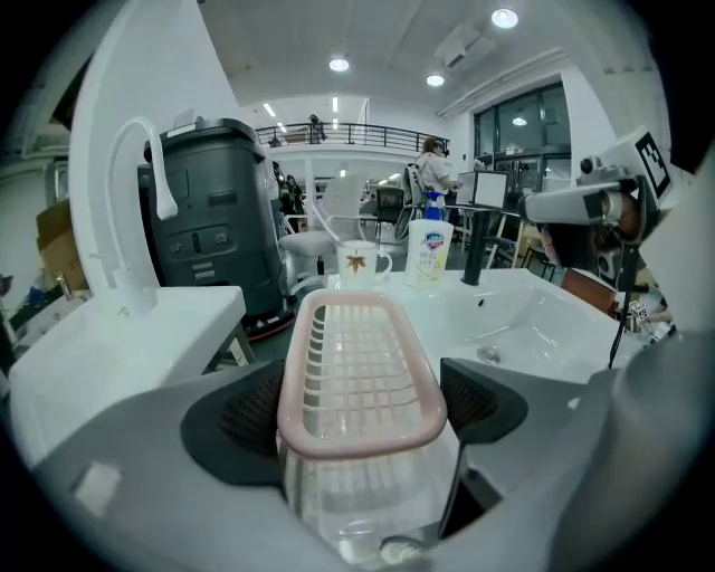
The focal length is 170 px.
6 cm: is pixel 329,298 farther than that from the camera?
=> Yep.
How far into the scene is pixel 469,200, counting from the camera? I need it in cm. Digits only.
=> 181
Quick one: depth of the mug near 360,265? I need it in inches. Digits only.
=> 11
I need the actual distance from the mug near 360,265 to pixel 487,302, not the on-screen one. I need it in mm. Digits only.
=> 314
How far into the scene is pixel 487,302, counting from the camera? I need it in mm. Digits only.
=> 341
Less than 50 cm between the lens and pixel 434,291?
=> Yep.
